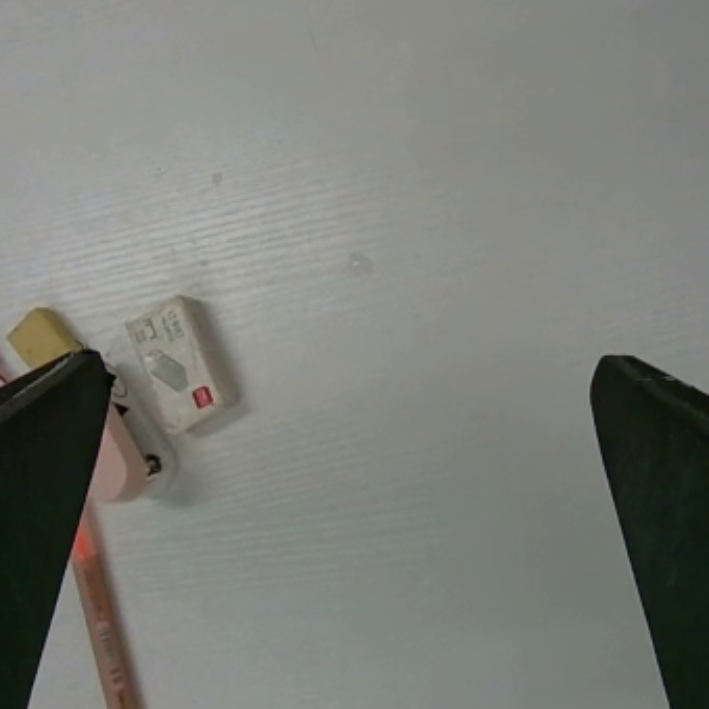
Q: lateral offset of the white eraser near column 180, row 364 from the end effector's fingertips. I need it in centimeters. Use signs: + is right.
-7.3

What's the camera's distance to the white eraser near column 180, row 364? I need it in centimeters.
36.3

